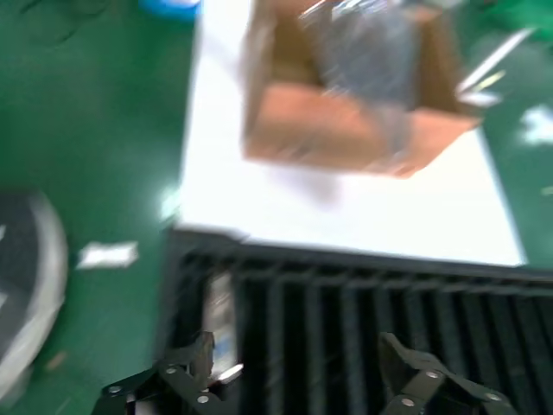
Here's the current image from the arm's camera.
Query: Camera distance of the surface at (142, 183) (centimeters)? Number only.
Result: 118.5
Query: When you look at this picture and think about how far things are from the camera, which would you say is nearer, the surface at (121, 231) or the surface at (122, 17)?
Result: surface at (121, 231)
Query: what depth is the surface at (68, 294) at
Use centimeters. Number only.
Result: 98.4
